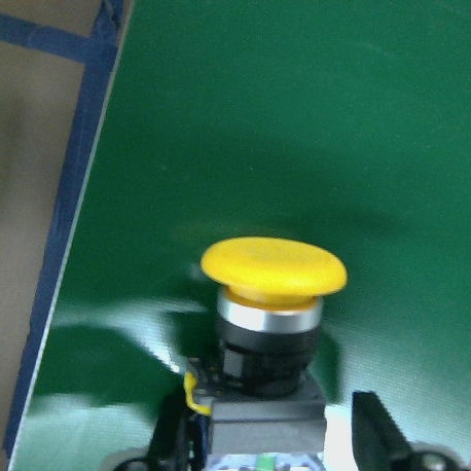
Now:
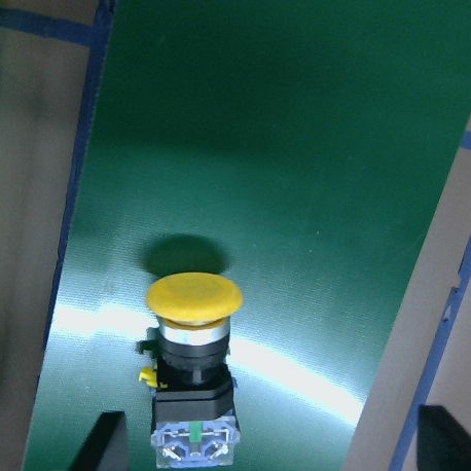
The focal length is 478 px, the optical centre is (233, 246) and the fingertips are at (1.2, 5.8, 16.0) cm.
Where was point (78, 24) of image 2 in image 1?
[71, 34]
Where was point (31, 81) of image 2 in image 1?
[5, 102]
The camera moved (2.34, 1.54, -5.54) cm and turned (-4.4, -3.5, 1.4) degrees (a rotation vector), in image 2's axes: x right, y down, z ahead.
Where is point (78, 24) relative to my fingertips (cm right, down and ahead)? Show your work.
Same point in image 1: (71, 34)
Lens distortion: small
Corrected for the turn = (71, 34) rotated by (4.4, 3.5, -1.4) degrees = (92, -3)
Parallax in y = -3 - 24 = -27 px
Pixels from centre = -3 - 246 = -249 px
Depth = (focal length × move down - pixels from centre × move ahead) / parallax = (478 × 1.54 - (-249) × (-5.54)) / (-27) = (736.12 - 1379.46) / (-27) = -643.34 / (-27) = 23.8 cm
Right of the camera = (x - centre x) × depth / focal length = (78 - 233) × 23.8 / 478 = -7.7 cm
Down from the camera = (y - centre y) × depth / focal length = (24 - 246) × 23.8 / 478 = -11.1 cm
From the fingertips = (right, down, depth) - fingertips = (-7.7, -11.1, 23.8) - (1.2, 5.8, 16.0) = (-8.9, -16.9, 7.8) cm
Would closing now pinch that exact spot? no
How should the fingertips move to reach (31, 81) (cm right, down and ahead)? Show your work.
Same point in image 1: (5, 102)
Lens distortion: small
Corrected for the turn = (5, 102) rotated by (4.4, 3.5, -1.4) degrees = (31, 71)
Parallax in y = 71 - 81 = -10 px
Pixels from centre = 71 - 246 = -175 px
Depth = (focal length × move down - pixels from centre × move ahead) / parallax = (478 × 1.54 - (-175) × (-5.54)) / (-10) = (736.12 - 969.5) / (-10) = -233.38 / (-10) = 23.3 cm
Right of the camera = (x - centre x) × depth / focal length = (31 - 233) × 23.3 / 478 = -9.8 cm
Down from the camera = (y - centre y) × depth / focal length = (81 - 246) × 23.3 / 478 = -8.0 cm
From the fingertips = (right, down, depth) - fingertips = (-9.8, -8.0, 23.3) - (1.2, 5.8, 16.0) = (-11.0, -13.8, 7.3) cm
Would closing now pinch that exact spot? no
